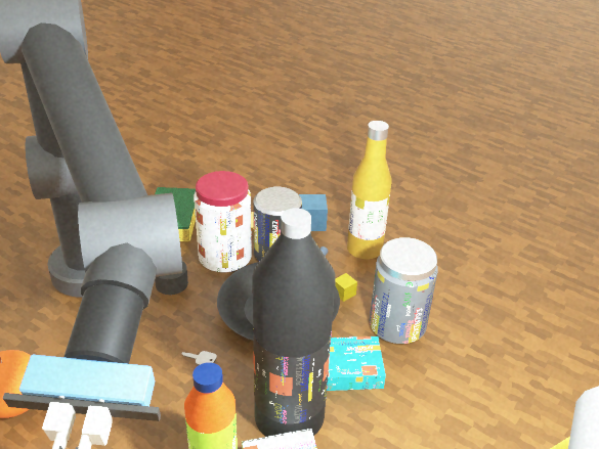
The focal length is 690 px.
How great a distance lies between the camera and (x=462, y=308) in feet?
3.395

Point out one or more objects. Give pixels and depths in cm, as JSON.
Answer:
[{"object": "key", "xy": [202, 357], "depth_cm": 94.4}, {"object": "block", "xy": [346, 286], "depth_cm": 102.9}, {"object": "bottle", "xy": [370, 196], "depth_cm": 104.7}]

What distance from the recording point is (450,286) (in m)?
1.073

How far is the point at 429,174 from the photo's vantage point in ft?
4.366

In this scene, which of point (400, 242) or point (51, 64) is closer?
point (51, 64)

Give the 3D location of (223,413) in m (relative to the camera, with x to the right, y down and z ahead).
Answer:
(-0.079, 0.199, 0.734)

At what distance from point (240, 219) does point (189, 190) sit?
0.207m

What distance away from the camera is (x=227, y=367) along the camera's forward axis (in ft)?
3.065

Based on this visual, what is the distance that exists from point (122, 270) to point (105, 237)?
0.127 ft

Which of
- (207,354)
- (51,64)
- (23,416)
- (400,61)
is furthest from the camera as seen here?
(400,61)

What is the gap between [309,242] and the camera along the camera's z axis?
2.286 ft

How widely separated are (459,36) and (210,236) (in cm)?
117.4

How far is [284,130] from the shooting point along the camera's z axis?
1.447 metres

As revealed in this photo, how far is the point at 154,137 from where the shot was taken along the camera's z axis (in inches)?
55.33

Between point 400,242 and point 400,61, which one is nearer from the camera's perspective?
point 400,242

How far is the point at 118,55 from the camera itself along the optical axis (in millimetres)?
1707

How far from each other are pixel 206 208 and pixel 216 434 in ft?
1.210

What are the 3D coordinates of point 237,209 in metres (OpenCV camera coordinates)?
(-0.091, -0.022, 1.015)
